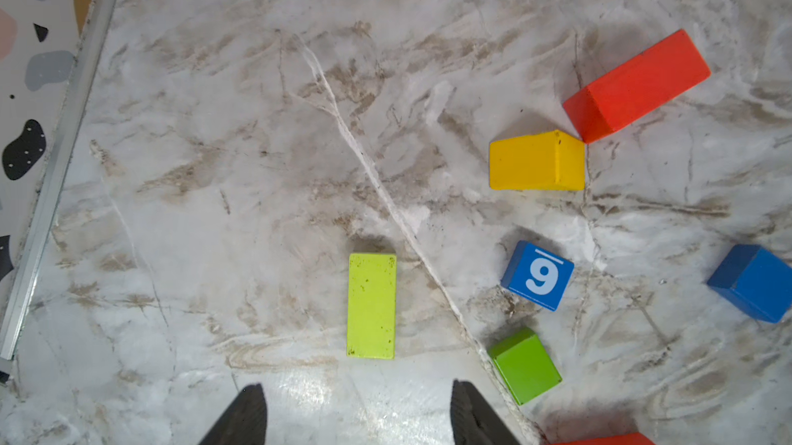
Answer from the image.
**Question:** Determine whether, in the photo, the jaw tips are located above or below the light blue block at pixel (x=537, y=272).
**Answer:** The jaw tips appear below the light blue block at pixel (x=537, y=272) in the photo.

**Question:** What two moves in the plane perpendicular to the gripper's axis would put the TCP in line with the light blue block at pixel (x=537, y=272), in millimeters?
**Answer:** In the gripper's own frame, pointing the fingers straight at the light blue block at pixel (x=537, y=272) calls for a shift of 108 mm to the right and 35 mm down.

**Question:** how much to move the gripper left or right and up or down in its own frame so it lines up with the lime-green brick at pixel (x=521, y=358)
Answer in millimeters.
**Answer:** To center the lime-green brick at pixel (x=521, y=358) on the tool axis, the gripper moves 97 mm to the right and 77 mm down.

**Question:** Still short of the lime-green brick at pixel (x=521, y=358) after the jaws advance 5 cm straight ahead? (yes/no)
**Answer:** yes

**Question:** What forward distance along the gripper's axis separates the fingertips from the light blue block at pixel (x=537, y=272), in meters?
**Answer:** The light blue block at pixel (x=537, y=272) is 0.105 m ahead.

